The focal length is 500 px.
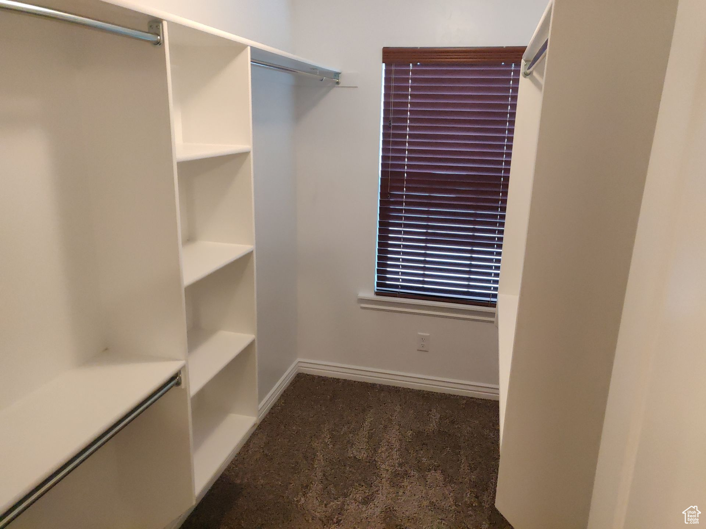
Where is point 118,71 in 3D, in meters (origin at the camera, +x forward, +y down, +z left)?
(1.32, -0.51, 0.61)

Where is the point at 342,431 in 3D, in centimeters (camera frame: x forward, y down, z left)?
(269, 90, 5)

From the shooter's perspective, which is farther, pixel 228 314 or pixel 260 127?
pixel 260 127

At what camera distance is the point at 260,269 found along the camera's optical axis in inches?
103

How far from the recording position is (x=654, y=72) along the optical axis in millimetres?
971

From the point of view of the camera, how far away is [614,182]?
1.02 m

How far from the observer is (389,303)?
3.08 metres

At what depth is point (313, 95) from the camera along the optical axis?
286 centimetres

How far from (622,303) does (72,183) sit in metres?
1.43

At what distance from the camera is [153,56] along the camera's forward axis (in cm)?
127

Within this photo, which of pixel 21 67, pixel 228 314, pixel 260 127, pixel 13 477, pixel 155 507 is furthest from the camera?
pixel 260 127

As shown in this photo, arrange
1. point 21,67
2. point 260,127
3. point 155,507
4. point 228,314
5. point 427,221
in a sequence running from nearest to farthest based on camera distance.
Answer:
point 21,67 < point 155,507 < point 228,314 < point 260,127 < point 427,221

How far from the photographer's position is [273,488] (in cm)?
226

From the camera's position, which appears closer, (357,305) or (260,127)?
(260,127)

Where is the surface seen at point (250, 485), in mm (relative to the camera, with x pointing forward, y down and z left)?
(2277, 1008, 464)

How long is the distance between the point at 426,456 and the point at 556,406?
1.49 metres

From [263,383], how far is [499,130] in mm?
1898

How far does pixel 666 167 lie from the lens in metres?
0.87

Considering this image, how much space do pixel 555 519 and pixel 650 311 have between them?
659 mm

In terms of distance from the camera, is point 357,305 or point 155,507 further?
point 357,305

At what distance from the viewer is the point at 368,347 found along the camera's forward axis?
3.20 metres

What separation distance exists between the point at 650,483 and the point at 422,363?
2.35 meters

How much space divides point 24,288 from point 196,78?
898 mm
